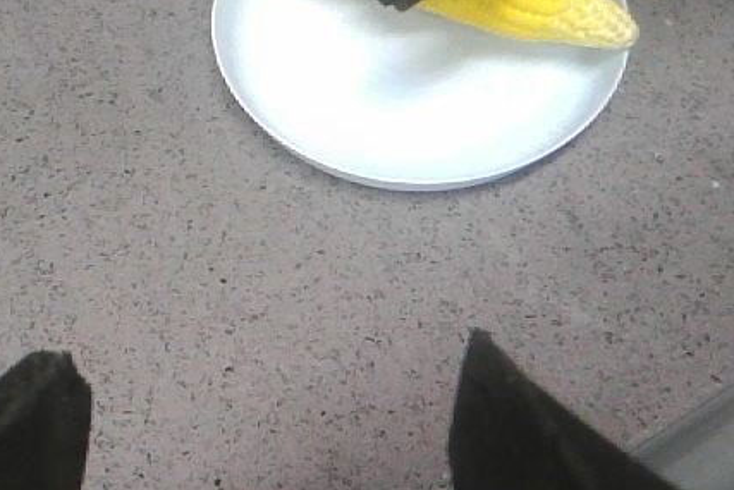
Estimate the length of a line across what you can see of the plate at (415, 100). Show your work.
True span ≈ 16.1 cm
Edge pixels: (211, 28), (568, 141)
Span in the image = √((568 − 211)² + (141 − 28)²) = 374 px
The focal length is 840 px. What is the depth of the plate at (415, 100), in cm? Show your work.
Depth = focal length × true span / span in the image = 840 × 16.1 / 374 = 36.2 cm
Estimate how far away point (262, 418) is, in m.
0.31
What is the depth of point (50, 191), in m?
0.36
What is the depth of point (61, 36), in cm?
41.0
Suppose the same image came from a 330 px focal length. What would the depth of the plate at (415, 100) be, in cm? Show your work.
Depth = focal length × true span / span in the image = 330 × 16.1 / 374 = 14.2 cm
